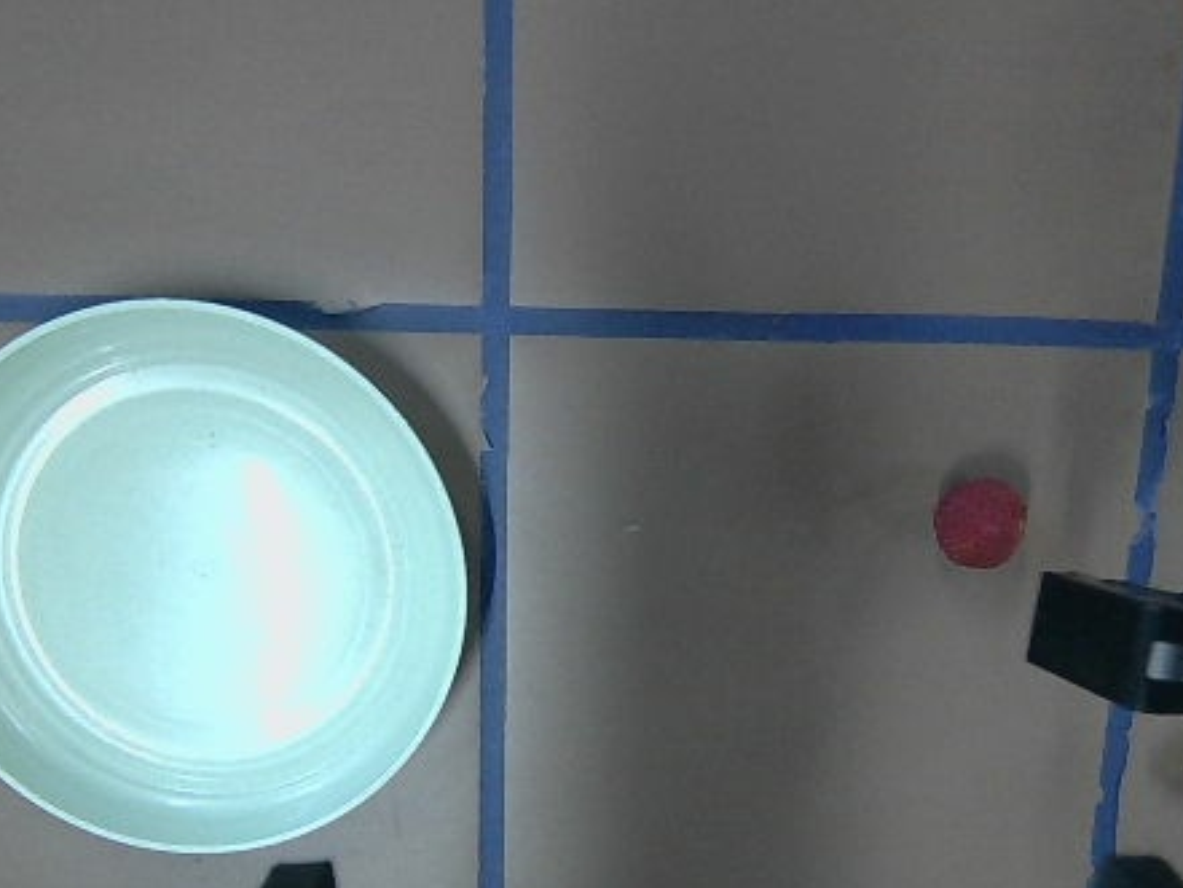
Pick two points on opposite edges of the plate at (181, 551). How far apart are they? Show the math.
Real size ≈ 19.2 cm
Opposite edges: (182, 301), (182, 849)
Size in the image = 849 - 301 = 548 px
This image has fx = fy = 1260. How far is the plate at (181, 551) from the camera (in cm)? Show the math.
Depth = focal length · real size / size in the image = 1260 · 19.2 / 548 = 44.1 cm
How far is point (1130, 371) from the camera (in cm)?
44.3
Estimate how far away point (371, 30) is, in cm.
41.5
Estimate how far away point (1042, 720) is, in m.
0.474
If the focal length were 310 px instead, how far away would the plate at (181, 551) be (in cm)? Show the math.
Depth = focal length · real size / size in the image = 310 · 19.2 / 548 = 10.9 cm
